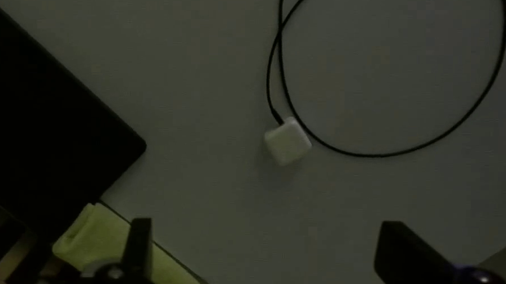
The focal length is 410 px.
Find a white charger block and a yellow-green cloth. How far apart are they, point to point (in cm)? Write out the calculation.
White charger block: at (287, 140), depth: about 48.9 cm
Yellow-green cloth: at (91, 241), depth: about 54.6 cm
Difference across the image: about 27.6 cm
Depth difference = 54.6 - 48.9 = 5.7 cm
Straight-line distance = sqrt(difference across the image^2 + depth difference^2) = sqrt(27.6^2 + 5.7^2) = 28.2 cm
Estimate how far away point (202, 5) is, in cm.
46.9
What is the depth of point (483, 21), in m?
0.443
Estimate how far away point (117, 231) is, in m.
0.558
